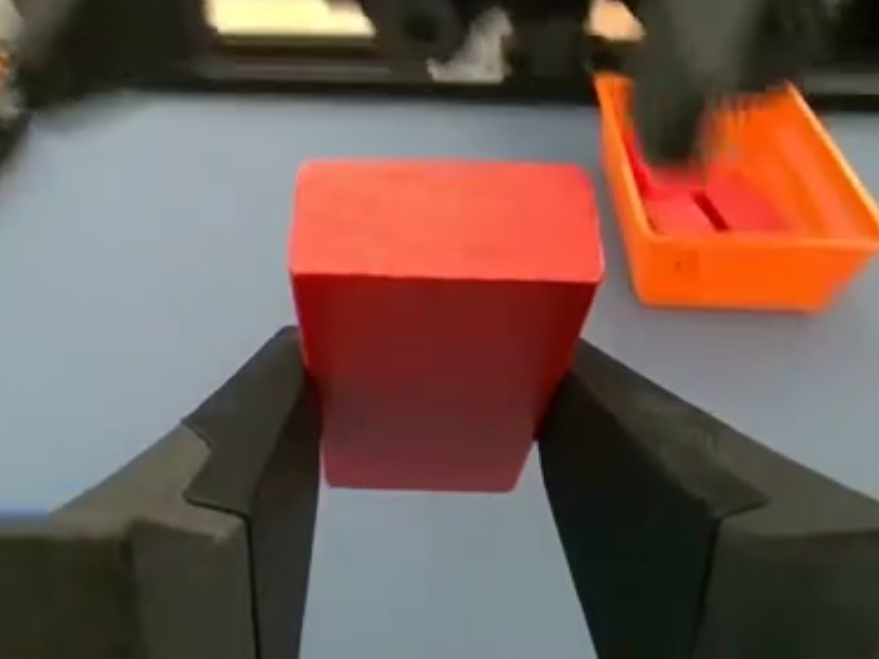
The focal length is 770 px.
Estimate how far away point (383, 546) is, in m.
0.299
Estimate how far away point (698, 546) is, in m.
0.062
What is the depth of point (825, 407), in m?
0.341
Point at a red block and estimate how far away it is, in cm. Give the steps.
Position in the image: (447, 249)
Edges: (301, 325), (580, 325)
Size in the image = 580 - 301 = 279 px
Actual size: about 3.1 cm
Distance from the camera = focal length * actual size / size in the image = 770 * 3.1 / 279 = 8.6 cm
